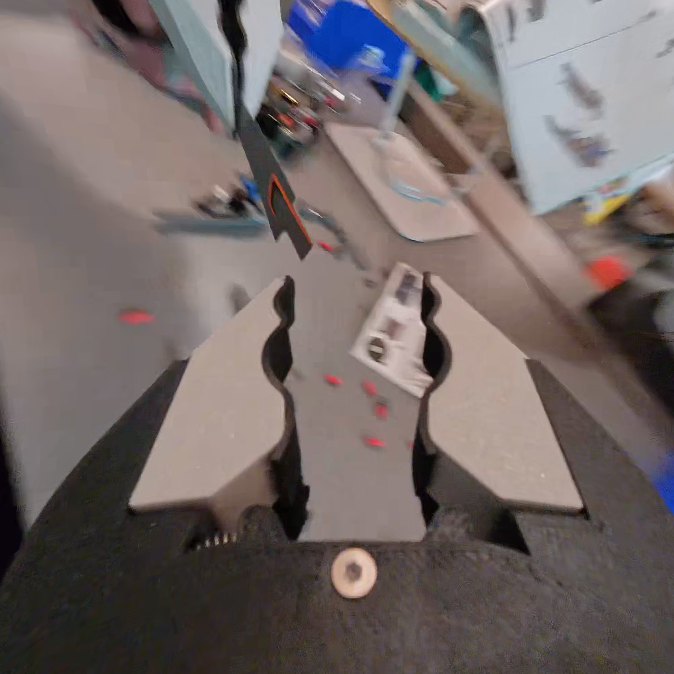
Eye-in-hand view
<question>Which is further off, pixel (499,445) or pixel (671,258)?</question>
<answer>I'd go with pixel (671,258).</answer>
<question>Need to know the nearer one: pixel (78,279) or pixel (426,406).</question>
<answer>Pixel (426,406) is closer to the camera.</answer>
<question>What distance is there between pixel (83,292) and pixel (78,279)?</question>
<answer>It's about 0.4 inches.</answer>
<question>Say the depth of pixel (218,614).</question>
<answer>Roughly 1.9 inches from the viewpoint.</answer>
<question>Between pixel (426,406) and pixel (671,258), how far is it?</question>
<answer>Roughly 22.2 inches.</answer>
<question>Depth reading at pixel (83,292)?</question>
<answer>About 10.7 inches from the camera.</answer>
